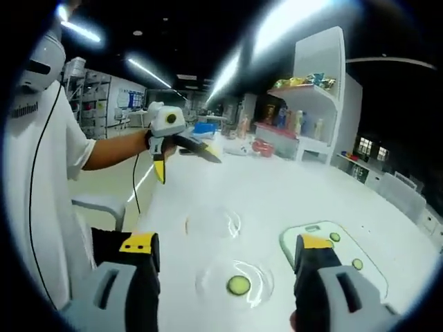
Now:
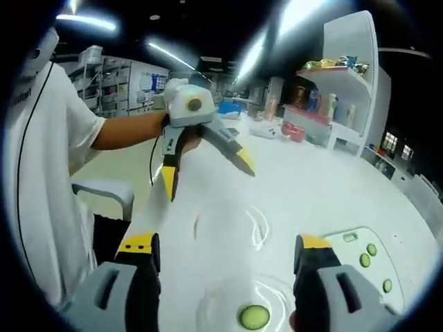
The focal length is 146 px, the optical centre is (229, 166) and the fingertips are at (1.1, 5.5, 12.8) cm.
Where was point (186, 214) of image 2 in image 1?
[178, 217]
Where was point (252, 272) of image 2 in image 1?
[233, 253]
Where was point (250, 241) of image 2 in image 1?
[228, 231]
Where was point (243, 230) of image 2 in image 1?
[223, 224]
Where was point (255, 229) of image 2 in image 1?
[230, 223]
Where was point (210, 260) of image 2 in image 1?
[200, 247]
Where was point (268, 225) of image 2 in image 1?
[241, 220]
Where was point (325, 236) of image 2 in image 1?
[289, 228]
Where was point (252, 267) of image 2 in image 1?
[232, 250]
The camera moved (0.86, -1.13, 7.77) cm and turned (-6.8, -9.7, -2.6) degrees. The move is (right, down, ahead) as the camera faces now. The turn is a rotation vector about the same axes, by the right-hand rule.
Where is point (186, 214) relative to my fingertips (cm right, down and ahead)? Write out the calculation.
In image 1: (178, 217)
Lens distortion: too large to triangulate
Depth: about 21.3 cm
Right of the camera: about -6.7 cm
Down from the camera: about 7.5 cm
From the fingertips = (right, down, depth) - fingertips = (-6.7, 7.5, 21.3) - (1.1, 5.5, 12.8) = (-7.8, 2.0, 8.5) cm
Between the fingers? no
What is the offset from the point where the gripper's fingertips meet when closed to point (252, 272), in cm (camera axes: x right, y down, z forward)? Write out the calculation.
In image 1: (233, 253)
Lens distortion: too large to triangulate
Depth: about 14.2 cm
Right of the camera: about 2.9 cm
Down from the camera: about 12.9 cm
From the fingertips = (right, down, depth) - fingertips = (2.9, 12.9, 14.2) - (1.1, 5.5, 12.8) = (1.8, 7.4, 1.4) cm
Between the fingers? no
